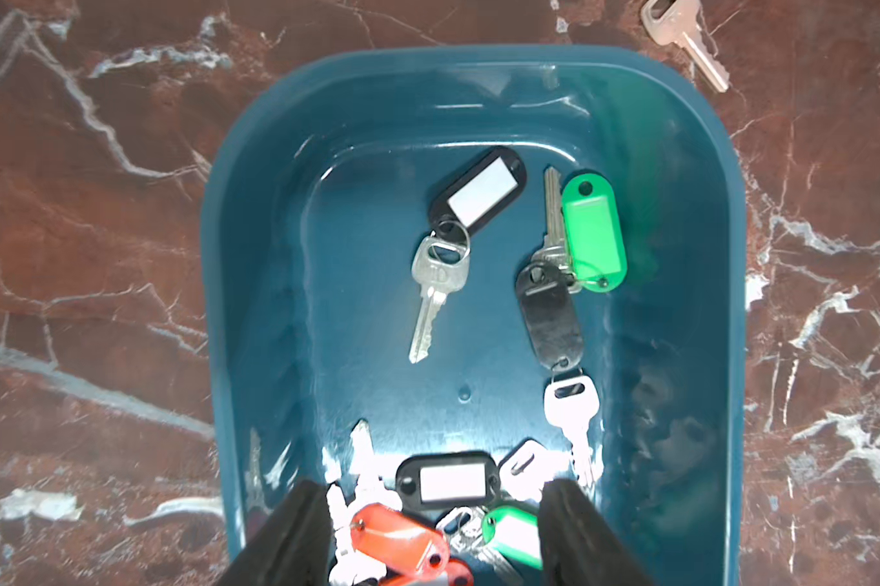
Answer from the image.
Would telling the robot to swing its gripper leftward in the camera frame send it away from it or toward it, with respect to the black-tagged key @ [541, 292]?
away from it
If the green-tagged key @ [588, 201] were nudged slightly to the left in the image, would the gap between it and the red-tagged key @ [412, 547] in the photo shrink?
yes
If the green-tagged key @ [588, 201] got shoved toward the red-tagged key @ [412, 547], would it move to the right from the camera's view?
no
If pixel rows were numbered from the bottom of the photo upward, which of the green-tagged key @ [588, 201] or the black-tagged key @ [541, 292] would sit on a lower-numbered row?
the black-tagged key
